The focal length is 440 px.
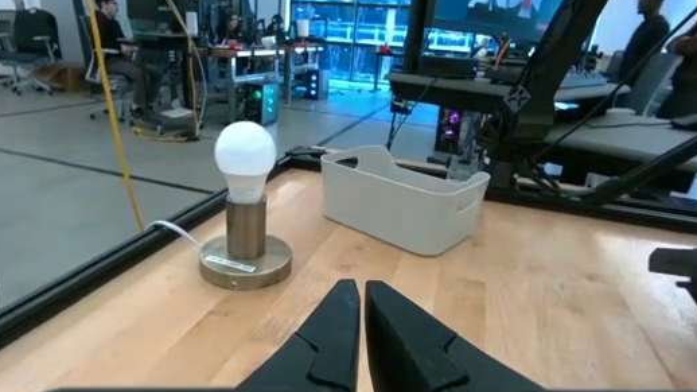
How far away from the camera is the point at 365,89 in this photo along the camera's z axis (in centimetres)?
498.1

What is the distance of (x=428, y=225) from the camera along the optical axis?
1.650 ft

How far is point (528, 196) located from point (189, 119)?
380.5 centimetres

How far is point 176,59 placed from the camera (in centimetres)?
393.7

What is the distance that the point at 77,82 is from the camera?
5.031 metres

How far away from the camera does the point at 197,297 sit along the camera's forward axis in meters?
0.403

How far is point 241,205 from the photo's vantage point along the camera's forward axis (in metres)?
0.426

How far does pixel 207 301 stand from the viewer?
0.400 metres

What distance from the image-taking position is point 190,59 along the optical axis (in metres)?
3.758

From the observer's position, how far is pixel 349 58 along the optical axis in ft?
16.020

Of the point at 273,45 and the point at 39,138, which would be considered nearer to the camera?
the point at 39,138

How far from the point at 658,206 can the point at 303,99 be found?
15.438 ft

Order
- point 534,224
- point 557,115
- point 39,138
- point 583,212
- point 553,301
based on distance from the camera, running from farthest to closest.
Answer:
1. point 39,138
2. point 557,115
3. point 583,212
4. point 534,224
5. point 553,301

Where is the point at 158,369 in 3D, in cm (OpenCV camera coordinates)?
(-14.4, 13.1, 31.2)

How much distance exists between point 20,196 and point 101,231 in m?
0.793

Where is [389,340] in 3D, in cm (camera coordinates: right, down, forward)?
(0.8, 2.7, 8.1)

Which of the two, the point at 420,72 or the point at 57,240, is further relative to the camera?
the point at 57,240

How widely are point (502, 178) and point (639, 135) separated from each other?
1.669 feet

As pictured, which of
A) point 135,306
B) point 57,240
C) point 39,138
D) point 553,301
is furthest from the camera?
point 39,138

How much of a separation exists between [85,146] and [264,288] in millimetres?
3880

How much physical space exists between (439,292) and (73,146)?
399.3 centimetres

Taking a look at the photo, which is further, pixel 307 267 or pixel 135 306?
pixel 307 267

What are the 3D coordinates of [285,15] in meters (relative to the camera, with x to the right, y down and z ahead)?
(-0.681, -1.934, 4.739)
